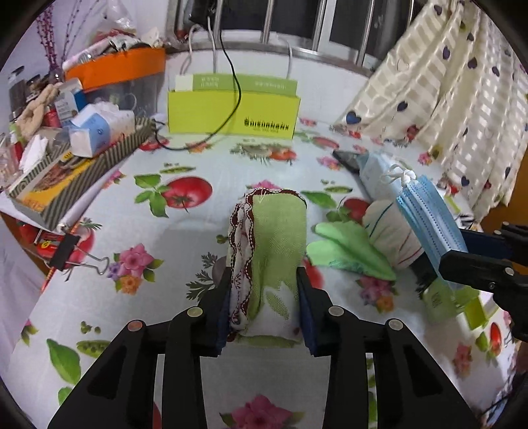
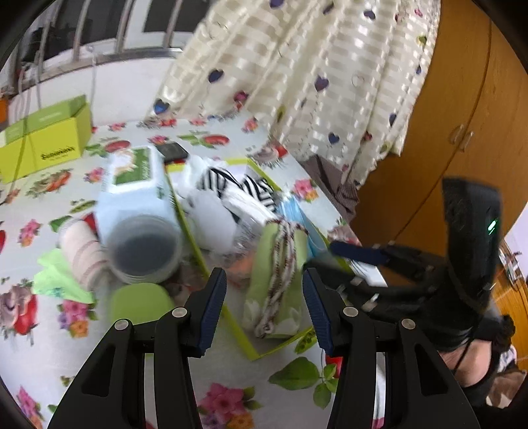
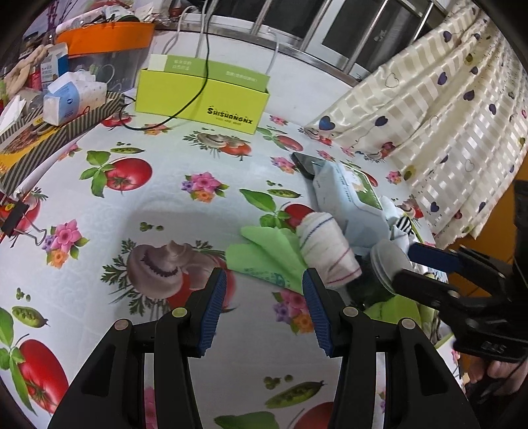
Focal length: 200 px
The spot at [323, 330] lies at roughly 75 millimetres from the camera.
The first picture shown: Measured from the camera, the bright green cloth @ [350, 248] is 201 millimetres away.
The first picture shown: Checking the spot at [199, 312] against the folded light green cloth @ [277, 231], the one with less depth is the spot at [199, 312].
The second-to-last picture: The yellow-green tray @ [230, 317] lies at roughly 159 millimetres from the camera.
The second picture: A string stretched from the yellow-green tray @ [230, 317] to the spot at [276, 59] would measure 601 millimetres.
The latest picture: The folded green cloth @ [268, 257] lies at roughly 198 millimetres from the camera.
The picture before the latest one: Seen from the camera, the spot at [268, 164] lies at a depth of 417 millimetres.
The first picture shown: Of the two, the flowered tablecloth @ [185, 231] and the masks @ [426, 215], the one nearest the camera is the masks.
